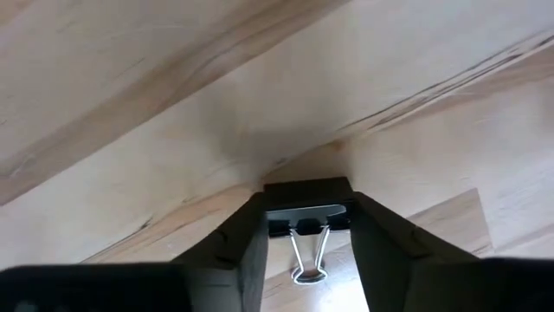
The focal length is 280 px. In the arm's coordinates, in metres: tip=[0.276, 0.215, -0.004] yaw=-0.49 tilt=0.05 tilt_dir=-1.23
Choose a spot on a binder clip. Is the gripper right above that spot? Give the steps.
Binder clip: at (307, 227)
Spot straight below the gripper: (310, 204)
Offset right in the image ≈ -0.002 m
Offset up in the image ≈ -0.007 m
Image right, in the arm's axes = (cos(yaw), sin(yaw)) = (cos(-0.49), sin(-0.49)) = (0.882, -0.471)
Image up, in the arm's axes = (-sin(yaw), cos(yaw)) = (0.471, 0.882)
Move = offset right × image right + offset up × image up = -0.002 × (0.882, -0.471) + (-0.007) × (0.471, 0.882) = (-0.005, -0.005) m
Target = tip + move = (0.276, 0.215) + (-0.005, -0.005) = (0.271, 0.210) m
Length of the move = √((-0.005)² + (-0.005)²) = 0.007 m
Lined up (within 0.02 m)? 0.007 < 0.02, so yes
